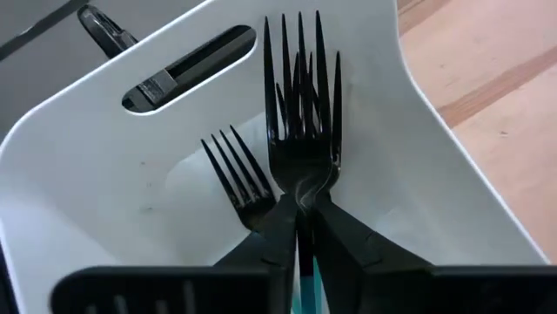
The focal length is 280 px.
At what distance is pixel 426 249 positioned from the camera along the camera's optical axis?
13.6 cm

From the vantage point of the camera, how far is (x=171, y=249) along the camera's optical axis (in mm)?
146

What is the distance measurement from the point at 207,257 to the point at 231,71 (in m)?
0.095

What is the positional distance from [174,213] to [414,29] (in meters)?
0.168

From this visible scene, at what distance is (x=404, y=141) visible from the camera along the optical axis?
148mm

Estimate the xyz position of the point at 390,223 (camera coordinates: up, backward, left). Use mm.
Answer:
(-32, -141, -55)

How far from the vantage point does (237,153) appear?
6.11 inches

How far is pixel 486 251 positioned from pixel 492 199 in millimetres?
25

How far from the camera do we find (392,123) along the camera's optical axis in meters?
0.150

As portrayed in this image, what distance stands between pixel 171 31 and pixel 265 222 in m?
0.076

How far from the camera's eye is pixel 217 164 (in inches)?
6.07

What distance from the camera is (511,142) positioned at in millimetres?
140

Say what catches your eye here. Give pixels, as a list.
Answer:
- fork (299, 104)
- white bin (78, 174)

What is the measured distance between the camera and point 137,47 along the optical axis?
10.1 cm

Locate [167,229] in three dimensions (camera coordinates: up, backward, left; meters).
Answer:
(-0.037, -0.148, 0.060)

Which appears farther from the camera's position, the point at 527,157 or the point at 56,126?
the point at 527,157

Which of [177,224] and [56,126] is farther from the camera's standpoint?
[177,224]
